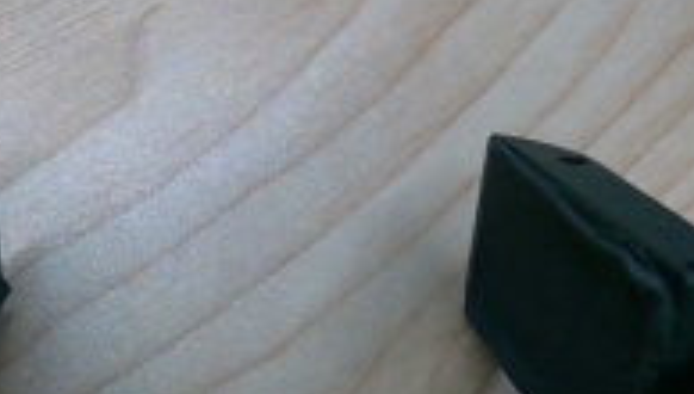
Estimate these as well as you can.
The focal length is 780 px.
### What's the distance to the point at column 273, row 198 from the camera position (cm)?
It's 11.6 centimetres away.

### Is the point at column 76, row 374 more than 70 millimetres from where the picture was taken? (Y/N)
Y

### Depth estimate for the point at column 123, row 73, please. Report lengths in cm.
I'd estimate 12.1 centimetres.

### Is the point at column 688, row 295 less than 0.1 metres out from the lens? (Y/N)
Y

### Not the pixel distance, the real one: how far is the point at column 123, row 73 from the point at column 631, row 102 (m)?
It's about 0.082 metres.

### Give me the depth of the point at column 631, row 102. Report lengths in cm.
About 13.7 centimetres from the camera.

